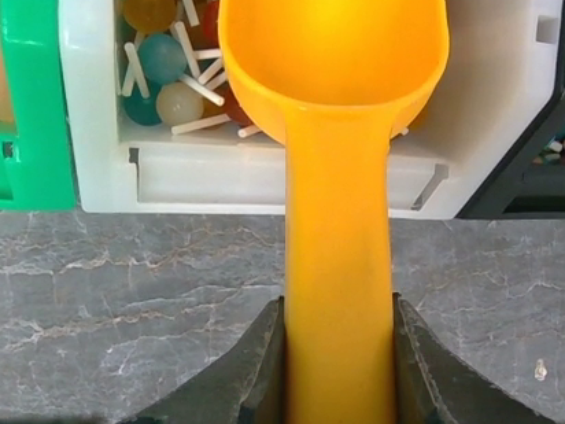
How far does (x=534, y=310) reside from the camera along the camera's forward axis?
0.822ft

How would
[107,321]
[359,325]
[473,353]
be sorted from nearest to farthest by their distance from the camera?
[359,325], [107,321], [473,353]

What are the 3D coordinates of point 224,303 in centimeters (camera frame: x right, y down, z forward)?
(-2.1, 3.4, 22.0)

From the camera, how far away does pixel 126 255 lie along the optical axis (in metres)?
0.211

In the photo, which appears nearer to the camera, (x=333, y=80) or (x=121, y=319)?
(x=333, y=80)

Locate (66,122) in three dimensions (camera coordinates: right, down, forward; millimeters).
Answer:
(-51, -21, 148)

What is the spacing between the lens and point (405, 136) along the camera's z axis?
197 millimetres

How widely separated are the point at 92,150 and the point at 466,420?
0.115 m

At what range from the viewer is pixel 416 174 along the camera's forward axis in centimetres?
18.7

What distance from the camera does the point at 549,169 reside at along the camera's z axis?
0.636ft

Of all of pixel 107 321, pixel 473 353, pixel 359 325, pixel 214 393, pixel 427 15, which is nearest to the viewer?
pixel 214 393

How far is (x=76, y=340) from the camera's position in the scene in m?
0.210

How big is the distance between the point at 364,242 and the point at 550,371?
0.180 metres

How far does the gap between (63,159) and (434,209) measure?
11.4 centimetres

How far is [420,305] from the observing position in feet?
0.780

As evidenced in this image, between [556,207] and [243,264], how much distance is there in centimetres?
11.6

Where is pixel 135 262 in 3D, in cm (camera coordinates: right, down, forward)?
(-5.0, 1.8, 21.2)

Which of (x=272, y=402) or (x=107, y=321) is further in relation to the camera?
(x=107, y=321)

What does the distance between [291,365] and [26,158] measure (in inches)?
3.40

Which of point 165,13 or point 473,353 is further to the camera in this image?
point 473,353

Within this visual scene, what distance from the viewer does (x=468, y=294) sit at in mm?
242

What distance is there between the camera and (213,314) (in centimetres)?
22.0

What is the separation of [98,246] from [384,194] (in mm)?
115
